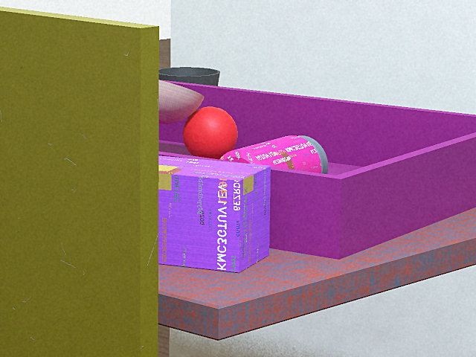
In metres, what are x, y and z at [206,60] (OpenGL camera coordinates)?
(-0.048, 0.178, -2.810)

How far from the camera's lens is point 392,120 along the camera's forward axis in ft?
6.876

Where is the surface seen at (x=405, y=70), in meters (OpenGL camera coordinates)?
(0.230, 0.148, -2.558)

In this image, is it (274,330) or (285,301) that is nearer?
(285,301)

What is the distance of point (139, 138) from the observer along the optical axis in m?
1.430

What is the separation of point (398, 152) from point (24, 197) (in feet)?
2.198

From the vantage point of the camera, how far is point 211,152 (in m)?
2.119

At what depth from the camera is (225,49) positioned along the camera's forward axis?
2.780 meters

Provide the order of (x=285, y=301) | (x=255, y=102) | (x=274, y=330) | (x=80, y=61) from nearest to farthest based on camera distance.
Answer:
(x=80, y=61), (x=285, y=301), (x=255, y=102), (x=274, y=330)

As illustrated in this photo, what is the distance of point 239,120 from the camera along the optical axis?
2210mm

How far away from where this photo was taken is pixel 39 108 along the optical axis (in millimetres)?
1505

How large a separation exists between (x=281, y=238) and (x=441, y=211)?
0.211 metres

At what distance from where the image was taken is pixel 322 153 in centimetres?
194.4

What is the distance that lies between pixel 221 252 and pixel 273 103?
1.812 ft

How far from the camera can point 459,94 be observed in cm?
250.2

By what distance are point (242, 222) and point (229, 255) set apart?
0.031 meters

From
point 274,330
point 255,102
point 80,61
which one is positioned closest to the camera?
point 80,61

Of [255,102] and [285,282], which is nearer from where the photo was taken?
[285,282]

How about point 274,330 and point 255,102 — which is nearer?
point 255,102

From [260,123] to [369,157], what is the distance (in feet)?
0.489

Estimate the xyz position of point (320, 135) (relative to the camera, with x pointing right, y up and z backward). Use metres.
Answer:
(0.095, 0.049, -2.152)

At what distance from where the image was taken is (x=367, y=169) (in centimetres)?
173.3

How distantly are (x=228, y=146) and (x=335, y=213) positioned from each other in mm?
442
